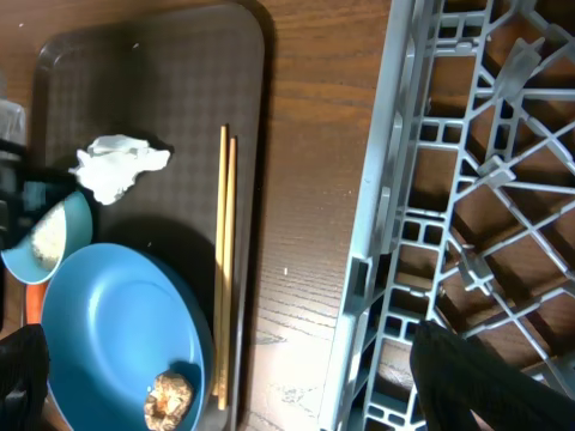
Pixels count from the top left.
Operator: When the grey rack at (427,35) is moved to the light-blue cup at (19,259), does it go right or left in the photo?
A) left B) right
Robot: A
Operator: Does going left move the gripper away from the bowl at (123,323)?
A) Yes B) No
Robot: B
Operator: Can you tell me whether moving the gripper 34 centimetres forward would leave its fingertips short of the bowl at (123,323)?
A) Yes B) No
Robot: B
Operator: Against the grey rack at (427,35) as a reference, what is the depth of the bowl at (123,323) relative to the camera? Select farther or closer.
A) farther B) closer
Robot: A
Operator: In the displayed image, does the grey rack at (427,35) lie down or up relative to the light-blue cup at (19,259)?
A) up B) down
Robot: A
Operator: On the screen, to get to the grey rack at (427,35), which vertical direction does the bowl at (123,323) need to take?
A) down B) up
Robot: B
